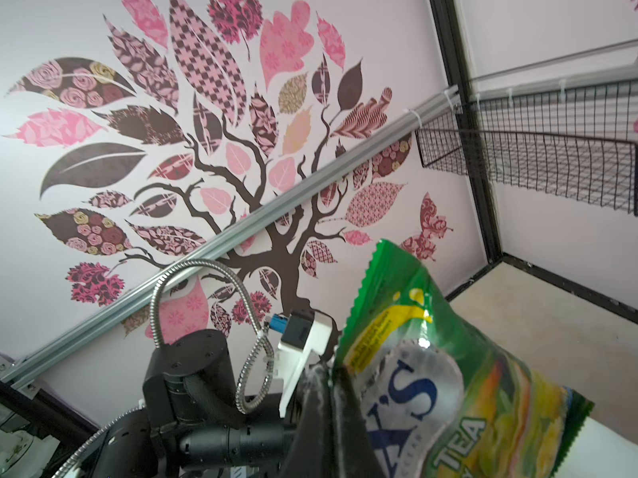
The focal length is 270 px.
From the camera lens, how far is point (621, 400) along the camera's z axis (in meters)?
0.417

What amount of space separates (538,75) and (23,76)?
32.04 inches

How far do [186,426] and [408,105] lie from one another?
0.627m

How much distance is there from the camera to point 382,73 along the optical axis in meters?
0.536

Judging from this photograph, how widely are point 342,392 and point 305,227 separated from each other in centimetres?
52.3

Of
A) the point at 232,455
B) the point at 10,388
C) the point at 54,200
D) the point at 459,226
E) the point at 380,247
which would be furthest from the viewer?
the point at 459,226

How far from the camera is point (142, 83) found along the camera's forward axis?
1.435ft

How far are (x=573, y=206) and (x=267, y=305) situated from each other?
677 mm

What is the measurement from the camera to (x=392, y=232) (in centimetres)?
66.8

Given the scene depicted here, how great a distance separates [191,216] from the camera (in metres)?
0.522

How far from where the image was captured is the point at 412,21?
521 millimetres

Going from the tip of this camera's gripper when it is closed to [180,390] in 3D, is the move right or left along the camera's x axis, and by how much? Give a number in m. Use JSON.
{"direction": "left", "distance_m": 0.123}

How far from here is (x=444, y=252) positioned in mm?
736

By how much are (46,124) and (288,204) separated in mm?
388

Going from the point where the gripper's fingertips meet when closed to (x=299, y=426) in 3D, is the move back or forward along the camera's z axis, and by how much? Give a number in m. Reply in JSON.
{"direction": "back", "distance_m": 0.026}

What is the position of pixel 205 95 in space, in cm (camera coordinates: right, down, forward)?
(-19.7, -23.5, 46.6)

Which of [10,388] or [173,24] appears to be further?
[10,388]

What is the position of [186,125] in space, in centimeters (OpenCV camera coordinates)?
(-23.1, -18.7, 47.2)

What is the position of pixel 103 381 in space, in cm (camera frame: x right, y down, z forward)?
(-43.2, 26.8, 57.3)

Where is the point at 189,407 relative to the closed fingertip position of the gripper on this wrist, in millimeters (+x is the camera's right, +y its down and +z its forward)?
(-118, 94, 154)

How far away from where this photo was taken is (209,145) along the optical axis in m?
0.492

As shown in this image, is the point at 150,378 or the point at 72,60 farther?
the point at 72,60

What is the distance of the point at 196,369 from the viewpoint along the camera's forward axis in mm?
244

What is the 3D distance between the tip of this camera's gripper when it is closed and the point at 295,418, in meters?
0.202

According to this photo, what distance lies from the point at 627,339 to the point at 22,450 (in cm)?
165.2

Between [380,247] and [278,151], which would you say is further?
[278,151]

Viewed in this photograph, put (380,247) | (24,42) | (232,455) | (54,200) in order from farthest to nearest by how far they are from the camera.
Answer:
(54,200), (24,42), (232,455), (380,247)
